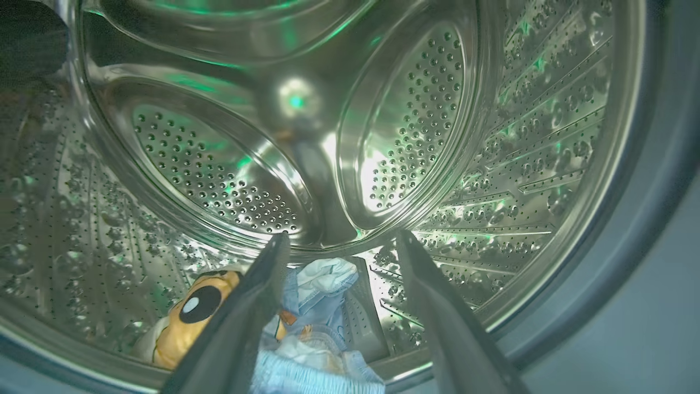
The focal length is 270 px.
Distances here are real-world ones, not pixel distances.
* **dist the point at (x=220, y=88) to the point at (x=68, y=38):** 15.8 cm.
* **viewer distance to the point at (x=68, y=53):** 27.2 cm.
* **the point at (x=228, y=174) z-depth:** 40.9 cm.
* **the point at (x=68, y=38) distance to camera:** 26.6 cm.
* **distance from camera to the point at (x=351, y=142):** 39.0 cm.
* **depth to the point at (x=220, y=88):** 33.6 cm.
* **3D distance between the point at (x=68, y=53) and the point at (x=427, y=161):** 47.2 cm.
